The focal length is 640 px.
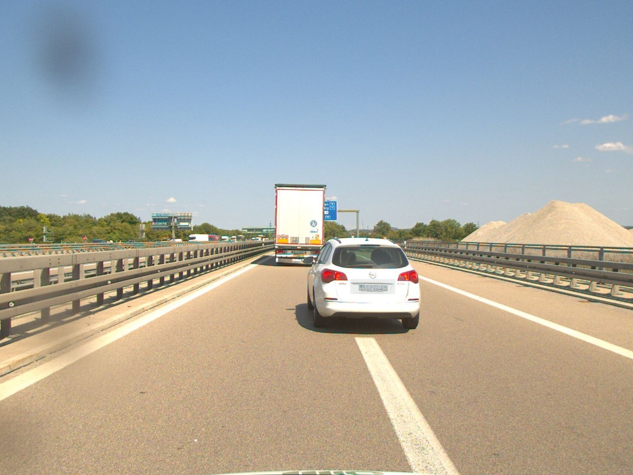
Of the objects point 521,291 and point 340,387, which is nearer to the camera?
point 340,387

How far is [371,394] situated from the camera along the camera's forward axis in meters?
6.26

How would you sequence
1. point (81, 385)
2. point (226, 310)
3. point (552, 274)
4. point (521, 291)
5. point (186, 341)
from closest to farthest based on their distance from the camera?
1. point (81, 385)
2. point (186, 341)
3. point (226, 310)
4. point (521, 291)
5. point (552, 274)

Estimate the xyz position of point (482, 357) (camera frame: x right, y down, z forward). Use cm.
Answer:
(216, 149, 839)

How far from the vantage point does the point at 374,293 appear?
944 cm

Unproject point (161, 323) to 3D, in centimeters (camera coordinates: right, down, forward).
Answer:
(-268, 142, 1102)

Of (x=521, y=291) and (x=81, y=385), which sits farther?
(x=521, y=291)

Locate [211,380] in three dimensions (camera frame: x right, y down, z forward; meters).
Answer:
(-1.11, 1.45, 6.79)

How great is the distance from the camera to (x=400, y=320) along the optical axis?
940 cm

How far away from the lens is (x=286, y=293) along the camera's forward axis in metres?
17.1

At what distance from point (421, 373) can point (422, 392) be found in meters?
0.84

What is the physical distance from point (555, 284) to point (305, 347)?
13.9 metres

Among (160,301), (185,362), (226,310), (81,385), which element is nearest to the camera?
(81,385)

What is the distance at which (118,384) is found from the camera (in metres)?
6.48

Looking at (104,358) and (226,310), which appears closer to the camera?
(104,358)

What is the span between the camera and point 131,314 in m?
11.7

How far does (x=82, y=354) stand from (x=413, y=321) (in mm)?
4624

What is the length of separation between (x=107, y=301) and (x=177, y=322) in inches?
129

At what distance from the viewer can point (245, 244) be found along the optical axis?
1538 inches

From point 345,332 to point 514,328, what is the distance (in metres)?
2.99

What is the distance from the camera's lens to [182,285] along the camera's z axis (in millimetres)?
18471

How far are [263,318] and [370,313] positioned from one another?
315 centimetres

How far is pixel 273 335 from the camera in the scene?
987 cm
